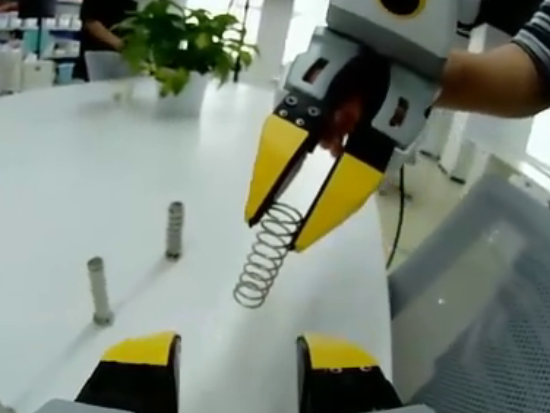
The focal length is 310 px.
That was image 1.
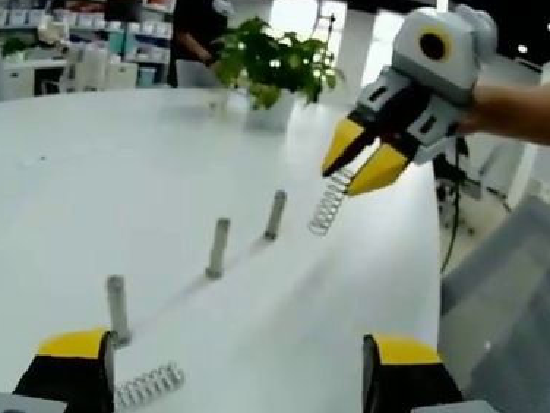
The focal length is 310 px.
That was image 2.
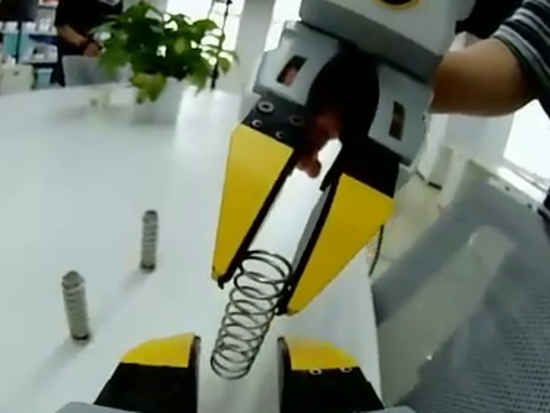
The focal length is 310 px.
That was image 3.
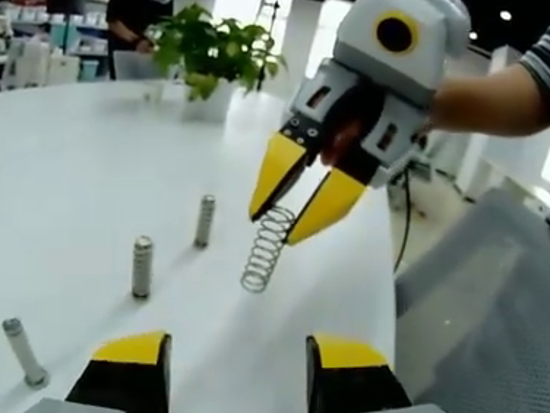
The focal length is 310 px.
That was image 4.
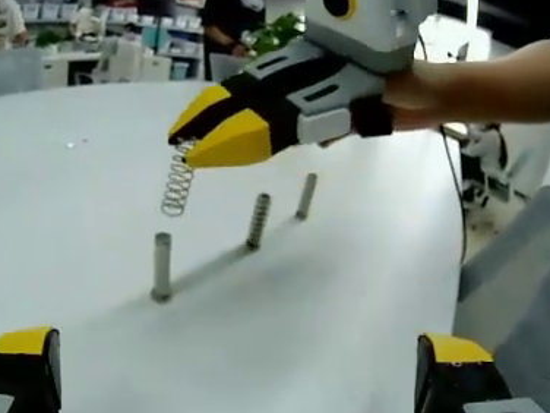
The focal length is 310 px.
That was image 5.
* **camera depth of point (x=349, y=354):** 21.2 centimetres
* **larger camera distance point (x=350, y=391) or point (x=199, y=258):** point (x=199, y=258)
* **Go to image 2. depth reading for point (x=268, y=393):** 18.2 centimetres
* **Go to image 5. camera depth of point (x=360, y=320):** 24.9 centimetres
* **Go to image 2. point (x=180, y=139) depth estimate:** 63.7 centimetres
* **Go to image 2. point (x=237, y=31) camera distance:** 82.6 centimetres
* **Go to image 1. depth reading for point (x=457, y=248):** 28.5 centimetres
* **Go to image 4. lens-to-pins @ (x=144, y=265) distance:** 21.4 centimetres
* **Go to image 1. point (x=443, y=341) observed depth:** 25.2 centimetres
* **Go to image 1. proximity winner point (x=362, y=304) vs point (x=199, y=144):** point (x=362, y=304)
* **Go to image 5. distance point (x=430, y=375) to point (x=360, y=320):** 17.8 centimetres
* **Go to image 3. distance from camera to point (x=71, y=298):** 15.2 centimetres
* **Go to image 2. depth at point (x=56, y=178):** 35.8 centimetres
